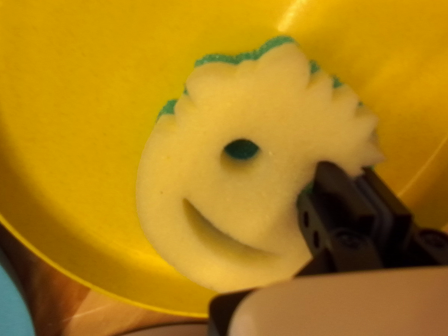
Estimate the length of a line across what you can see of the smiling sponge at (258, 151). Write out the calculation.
Real size ≈ 9.6 cm
Endpoints: (174, 267), (319, 69)
Apparent size = √((319 - 174)² + (267 - 69)²) = 245 px
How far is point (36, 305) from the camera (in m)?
0.24
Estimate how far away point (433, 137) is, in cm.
19.4
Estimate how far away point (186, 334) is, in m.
0.24
